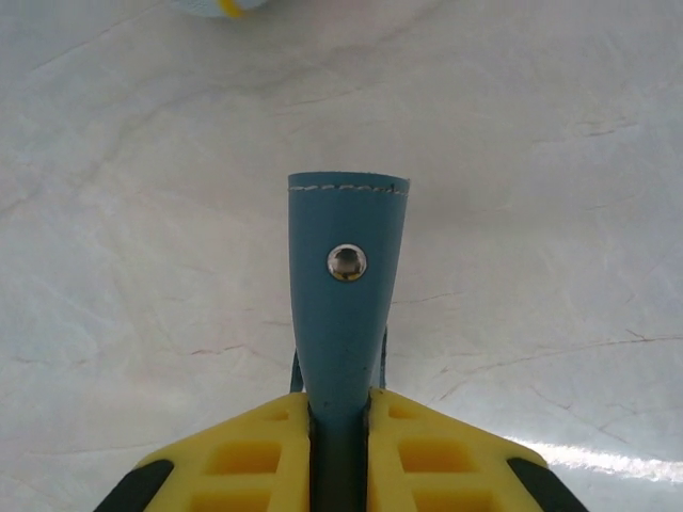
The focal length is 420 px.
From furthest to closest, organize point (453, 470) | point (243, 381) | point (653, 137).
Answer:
1. point (243, 381)
2. point (653, 137)
3. point (453, 470)

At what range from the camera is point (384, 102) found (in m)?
0.171

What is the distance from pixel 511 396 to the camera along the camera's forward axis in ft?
0.562

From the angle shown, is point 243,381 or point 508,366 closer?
point 508,366

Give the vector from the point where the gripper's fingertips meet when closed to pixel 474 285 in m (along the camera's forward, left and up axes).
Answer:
(0.077, -0.056, 0.024)

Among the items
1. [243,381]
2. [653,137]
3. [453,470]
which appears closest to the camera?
[453,470]

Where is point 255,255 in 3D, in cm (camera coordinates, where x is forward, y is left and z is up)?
(19.1, 3.6, 0.1)

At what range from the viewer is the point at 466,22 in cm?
16.1

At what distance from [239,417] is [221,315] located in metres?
0.128

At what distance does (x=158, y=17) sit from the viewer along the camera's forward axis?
0.190 meters

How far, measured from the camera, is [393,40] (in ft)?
0.551

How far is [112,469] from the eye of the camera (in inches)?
8.77

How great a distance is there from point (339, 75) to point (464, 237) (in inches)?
3.34

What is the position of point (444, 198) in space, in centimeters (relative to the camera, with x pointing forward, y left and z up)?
(17.0, -4.4, 2.4)

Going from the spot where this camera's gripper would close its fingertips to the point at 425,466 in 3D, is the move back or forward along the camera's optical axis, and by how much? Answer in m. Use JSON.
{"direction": "back", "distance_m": 0.022}

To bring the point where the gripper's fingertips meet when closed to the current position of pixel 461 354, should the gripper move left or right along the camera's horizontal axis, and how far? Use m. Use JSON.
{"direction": "right", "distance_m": 0.052}

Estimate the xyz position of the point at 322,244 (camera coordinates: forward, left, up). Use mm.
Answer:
(69, 2, 2)

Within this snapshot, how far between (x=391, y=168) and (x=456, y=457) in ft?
0.414

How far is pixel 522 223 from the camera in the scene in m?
0.164

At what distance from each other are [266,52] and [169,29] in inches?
1.95

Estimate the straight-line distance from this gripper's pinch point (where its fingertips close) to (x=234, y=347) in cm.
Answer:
11.7

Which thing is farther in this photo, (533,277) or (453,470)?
(533,277)

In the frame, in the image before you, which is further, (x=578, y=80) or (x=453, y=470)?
(x=578, y=80)

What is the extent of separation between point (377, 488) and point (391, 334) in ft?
0.412

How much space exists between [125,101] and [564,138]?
0.635 ft

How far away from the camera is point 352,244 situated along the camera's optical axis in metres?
0.069

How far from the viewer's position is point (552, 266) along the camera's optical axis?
0.534 feet
